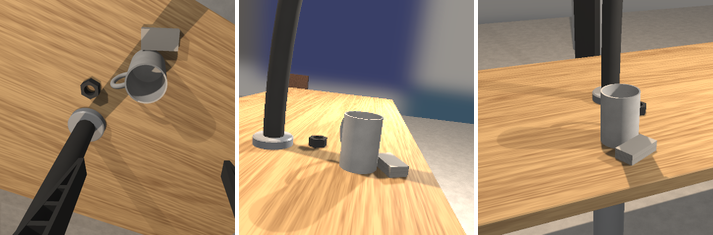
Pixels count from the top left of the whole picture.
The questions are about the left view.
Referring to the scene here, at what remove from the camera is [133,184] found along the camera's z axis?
66.7cm

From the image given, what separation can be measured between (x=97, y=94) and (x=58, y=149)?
22.1 centimetres

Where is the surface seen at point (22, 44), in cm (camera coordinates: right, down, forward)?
(-19.5, -15.4, 50.1)

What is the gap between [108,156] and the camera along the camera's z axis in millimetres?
625

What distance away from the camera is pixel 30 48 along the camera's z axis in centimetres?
50.3

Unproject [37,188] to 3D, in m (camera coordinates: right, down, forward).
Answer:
(-0.244, 0.218, 0.729)

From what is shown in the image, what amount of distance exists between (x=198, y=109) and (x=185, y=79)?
0.085m

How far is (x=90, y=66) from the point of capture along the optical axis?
1.644 feet

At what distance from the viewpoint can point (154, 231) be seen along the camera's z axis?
0.772 m

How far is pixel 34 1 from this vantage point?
45.3cm

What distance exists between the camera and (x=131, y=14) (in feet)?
1.419

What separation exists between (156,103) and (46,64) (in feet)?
0.853

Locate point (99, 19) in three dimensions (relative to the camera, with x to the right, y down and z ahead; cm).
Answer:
(-3.5, -19.4, 44.8)

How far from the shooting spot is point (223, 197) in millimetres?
645

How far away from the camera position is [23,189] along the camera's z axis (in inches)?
29.16
